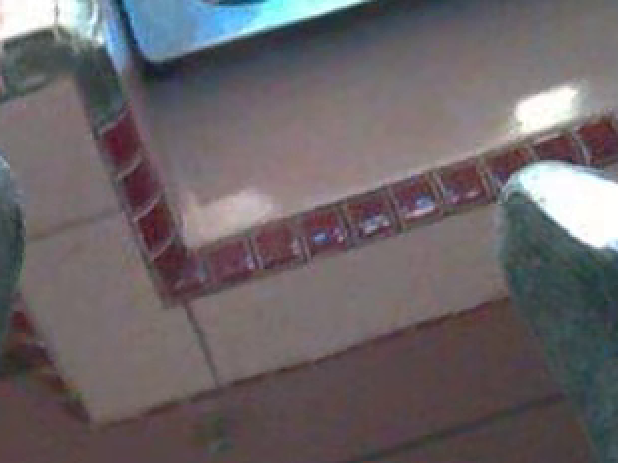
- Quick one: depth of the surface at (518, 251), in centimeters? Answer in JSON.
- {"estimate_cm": 10.3}
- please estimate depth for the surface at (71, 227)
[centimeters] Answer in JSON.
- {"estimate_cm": 28.4}
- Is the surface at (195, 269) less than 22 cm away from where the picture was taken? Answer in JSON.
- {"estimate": false}
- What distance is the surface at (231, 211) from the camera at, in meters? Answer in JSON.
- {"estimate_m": 0.334}
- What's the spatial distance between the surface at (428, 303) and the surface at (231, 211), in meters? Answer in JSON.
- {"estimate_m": 0.094}
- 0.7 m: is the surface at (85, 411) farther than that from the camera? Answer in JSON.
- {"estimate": false}
